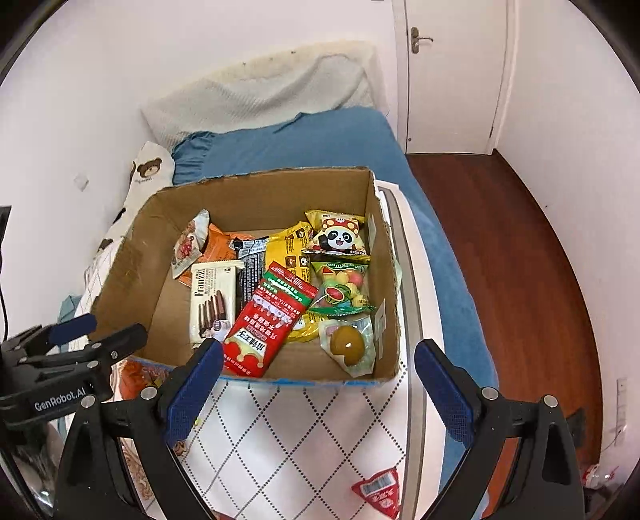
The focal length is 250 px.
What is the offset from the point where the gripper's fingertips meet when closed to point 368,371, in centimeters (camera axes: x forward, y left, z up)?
(10.8, -5.2, -6.8)

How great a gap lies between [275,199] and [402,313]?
0.734 ft

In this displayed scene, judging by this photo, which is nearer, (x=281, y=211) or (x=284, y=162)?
(x=281, y=211)

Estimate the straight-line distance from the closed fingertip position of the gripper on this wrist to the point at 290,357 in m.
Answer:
0.155

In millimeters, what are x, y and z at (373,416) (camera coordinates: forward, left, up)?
(226, -60, -156)

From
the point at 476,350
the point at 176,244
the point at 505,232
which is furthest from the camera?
the point at 505,232

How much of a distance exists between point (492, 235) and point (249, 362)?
1.513 metres

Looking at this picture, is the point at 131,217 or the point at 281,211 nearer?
the point at 281,211

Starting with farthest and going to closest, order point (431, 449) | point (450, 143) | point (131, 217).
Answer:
1. point (450, 143)
2. point (131, 217)
3. point (431, 449)

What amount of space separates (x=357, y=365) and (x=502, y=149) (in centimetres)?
218.9

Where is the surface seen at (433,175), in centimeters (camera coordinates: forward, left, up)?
(151.9, -82.6, 67.3)

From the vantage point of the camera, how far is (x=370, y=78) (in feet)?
3.535

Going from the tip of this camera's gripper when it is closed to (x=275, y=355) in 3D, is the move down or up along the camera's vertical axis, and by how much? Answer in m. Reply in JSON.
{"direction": "down", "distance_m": 0.056}

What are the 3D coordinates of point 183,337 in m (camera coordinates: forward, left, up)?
(0.290, 0.180, -0.090)

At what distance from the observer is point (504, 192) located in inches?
53.43

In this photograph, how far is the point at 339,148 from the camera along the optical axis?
40.33 inches

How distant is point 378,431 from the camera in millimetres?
217

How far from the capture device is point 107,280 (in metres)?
0.230

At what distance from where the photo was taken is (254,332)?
0.830ft

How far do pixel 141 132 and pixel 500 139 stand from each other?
8.822ft

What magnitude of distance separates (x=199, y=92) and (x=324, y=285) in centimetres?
152.7

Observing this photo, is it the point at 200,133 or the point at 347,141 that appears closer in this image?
the point at 347,141

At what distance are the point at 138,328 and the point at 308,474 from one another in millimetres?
227

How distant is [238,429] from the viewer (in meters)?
0.233

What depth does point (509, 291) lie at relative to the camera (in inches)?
40.18

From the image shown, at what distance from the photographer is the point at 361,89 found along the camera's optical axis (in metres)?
1.143

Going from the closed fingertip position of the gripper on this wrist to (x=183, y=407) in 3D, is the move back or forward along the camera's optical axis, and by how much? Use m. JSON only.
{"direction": "back", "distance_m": 0.062}
